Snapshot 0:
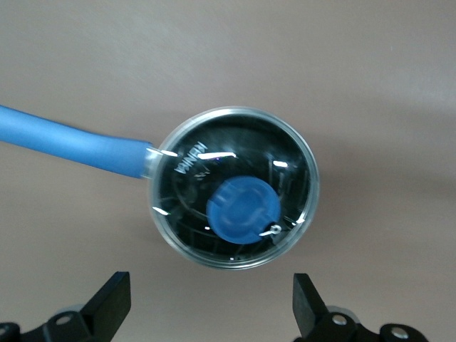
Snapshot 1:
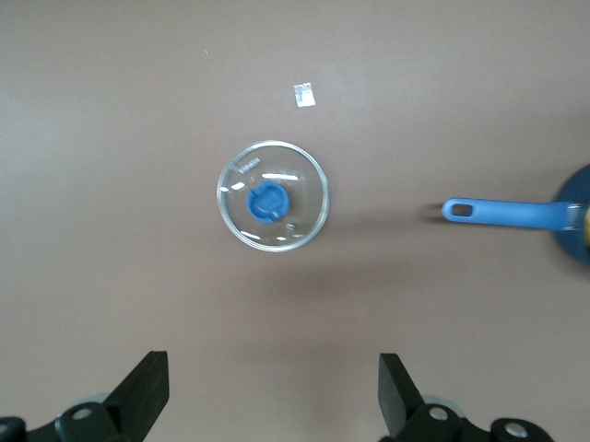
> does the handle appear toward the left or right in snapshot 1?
right
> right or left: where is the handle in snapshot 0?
left
